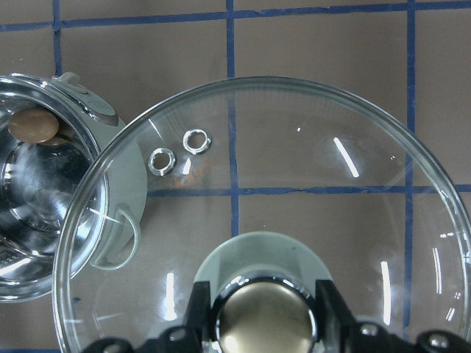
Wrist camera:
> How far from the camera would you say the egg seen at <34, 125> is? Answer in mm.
412mm
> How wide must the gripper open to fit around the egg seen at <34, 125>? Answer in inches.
2.2in
